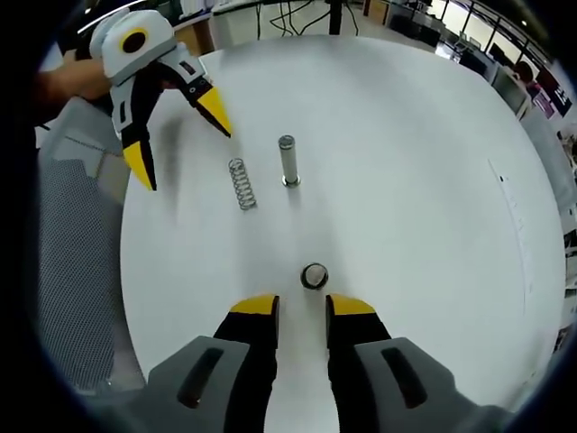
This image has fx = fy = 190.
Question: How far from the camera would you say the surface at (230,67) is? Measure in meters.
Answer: about 0.273 m

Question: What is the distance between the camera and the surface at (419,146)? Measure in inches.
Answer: about 7.6 in

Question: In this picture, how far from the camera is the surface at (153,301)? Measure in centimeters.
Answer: about 13.9 cm

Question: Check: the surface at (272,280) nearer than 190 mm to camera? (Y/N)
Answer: Y

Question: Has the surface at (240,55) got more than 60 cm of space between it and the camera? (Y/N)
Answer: N

